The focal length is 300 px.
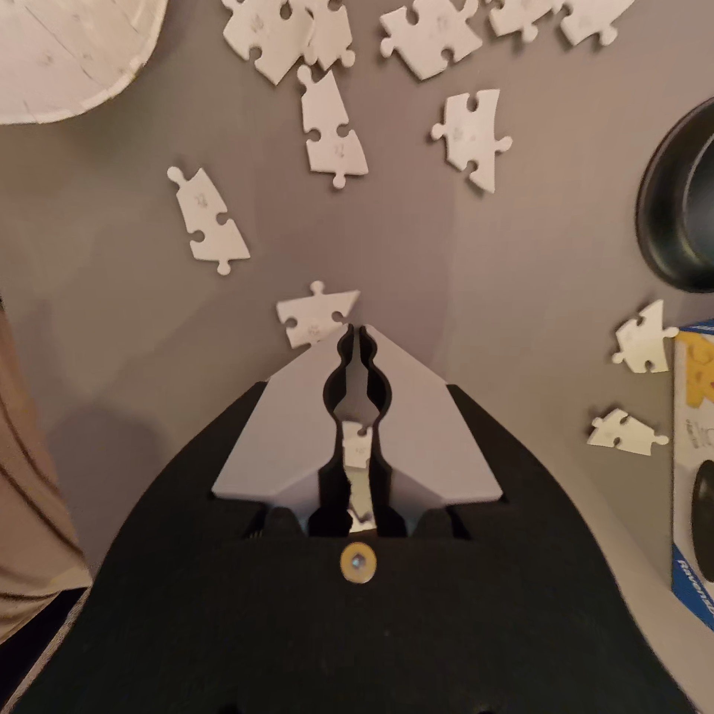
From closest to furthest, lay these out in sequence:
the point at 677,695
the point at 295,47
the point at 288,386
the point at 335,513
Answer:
the point at 677,695 < the point at 288,386 < the point at 295,47 < the point at 335,513

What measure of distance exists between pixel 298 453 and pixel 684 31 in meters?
0.236

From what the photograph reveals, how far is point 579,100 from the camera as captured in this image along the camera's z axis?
13.6 centimetres

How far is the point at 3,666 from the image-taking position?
257mm

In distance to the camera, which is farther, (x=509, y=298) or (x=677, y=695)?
(x=509, y=298)

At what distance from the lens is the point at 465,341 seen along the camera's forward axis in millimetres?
160

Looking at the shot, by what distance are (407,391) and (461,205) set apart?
104 millimetres

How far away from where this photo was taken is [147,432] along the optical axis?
0.527ft

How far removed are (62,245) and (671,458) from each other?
0.349m

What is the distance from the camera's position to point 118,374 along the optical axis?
0.153m

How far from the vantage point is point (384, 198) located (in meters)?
0.141

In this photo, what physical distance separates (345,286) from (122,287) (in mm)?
107

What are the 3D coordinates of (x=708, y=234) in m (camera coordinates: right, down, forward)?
(0.164, -0.057, 0.140)

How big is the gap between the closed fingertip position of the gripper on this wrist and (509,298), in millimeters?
80

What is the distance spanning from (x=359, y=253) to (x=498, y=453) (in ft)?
0.358

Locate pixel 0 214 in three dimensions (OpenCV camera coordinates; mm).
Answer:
(-158, -63, 133)

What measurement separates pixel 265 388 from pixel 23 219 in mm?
147

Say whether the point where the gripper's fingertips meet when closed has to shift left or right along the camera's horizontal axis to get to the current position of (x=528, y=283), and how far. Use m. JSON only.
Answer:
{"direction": "right", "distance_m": 0.088}

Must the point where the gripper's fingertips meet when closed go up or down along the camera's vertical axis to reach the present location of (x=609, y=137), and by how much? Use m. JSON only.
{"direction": "up", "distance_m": 0.087}

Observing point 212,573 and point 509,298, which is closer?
point 212,573

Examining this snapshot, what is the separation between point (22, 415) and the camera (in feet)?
0.632

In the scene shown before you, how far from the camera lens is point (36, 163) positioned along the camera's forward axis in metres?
0.130

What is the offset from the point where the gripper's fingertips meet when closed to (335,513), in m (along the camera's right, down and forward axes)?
(-0.013, 0.107, 0.023)

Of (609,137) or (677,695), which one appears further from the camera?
(609,137)

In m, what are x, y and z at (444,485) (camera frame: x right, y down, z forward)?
(0.019, 0.028, 0.066)

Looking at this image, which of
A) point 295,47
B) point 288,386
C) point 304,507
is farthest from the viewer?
point 295,47

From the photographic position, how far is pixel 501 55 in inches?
5.13
